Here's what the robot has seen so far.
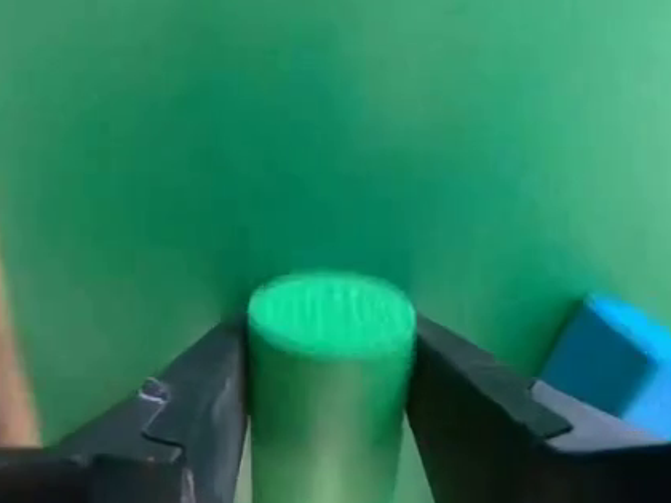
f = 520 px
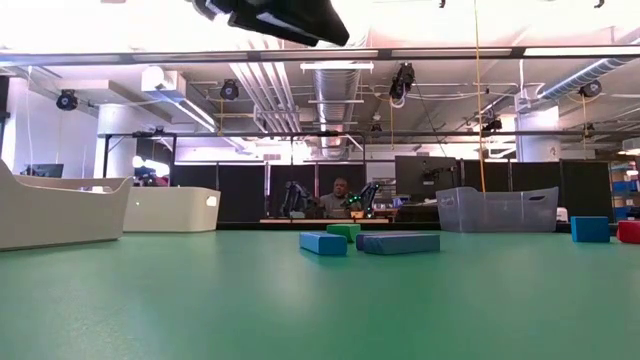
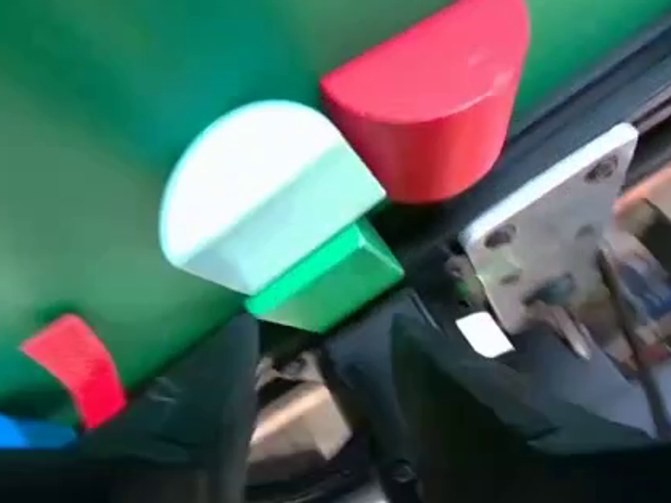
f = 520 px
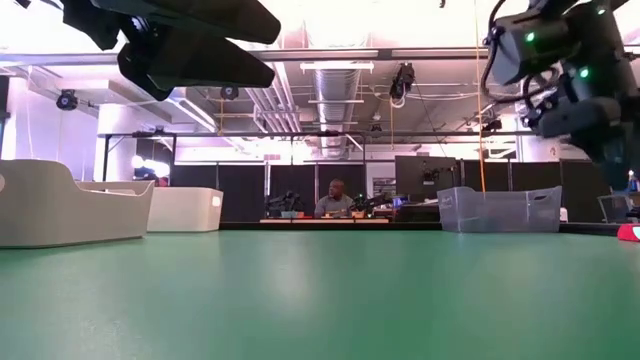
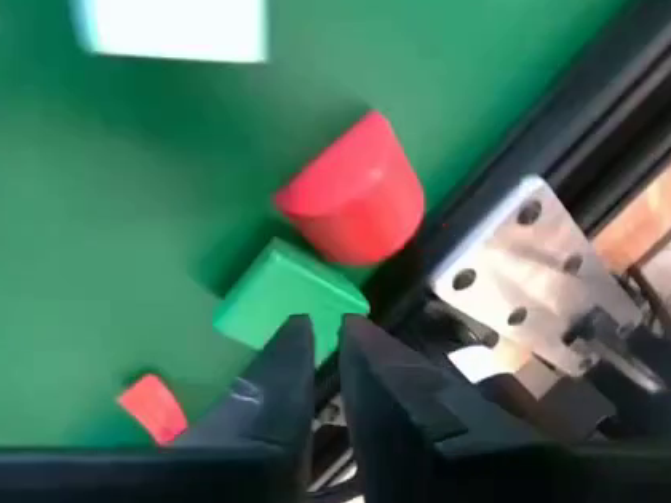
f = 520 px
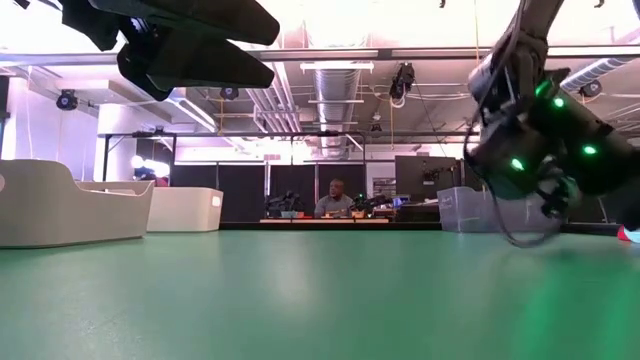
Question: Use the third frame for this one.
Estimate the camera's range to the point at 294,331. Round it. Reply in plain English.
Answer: The depth of the point at 294,331 is 16 centimeters.

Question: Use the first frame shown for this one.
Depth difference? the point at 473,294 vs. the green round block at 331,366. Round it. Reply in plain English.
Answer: From the viewpoint, the point at 473,294 is farther than the green round block at 331,366 by approximately 4 centimeters.

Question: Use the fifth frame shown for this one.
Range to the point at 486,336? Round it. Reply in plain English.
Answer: The point at 486,336 appears at a camera distance of 20 centimeters.

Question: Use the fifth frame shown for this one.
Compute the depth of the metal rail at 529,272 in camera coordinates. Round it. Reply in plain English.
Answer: Along the camera's viewing axis, the metal rail at 529,272 is 23 centimeters out.

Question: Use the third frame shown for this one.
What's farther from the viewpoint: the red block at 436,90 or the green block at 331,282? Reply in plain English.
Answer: Of the red block at 436,90 and the green block at 331,282, the more distant from the viewpoint is the green block.

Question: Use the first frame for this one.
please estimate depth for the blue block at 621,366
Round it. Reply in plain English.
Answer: The depth of the blue block at 621,366 is 10 centimeters.

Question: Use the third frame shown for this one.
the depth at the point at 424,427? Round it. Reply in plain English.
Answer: In camera coordinates, the point at 424,427 has a depth of 9 centimeters.

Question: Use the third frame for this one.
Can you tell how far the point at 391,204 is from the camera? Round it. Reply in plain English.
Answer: The camera sees the point at 391,204 at a depth of 15 centimeters.

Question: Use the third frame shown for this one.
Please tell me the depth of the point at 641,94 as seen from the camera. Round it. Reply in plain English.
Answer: From where the picture was taken, the point at 641,94 is about 15 centimeters away.

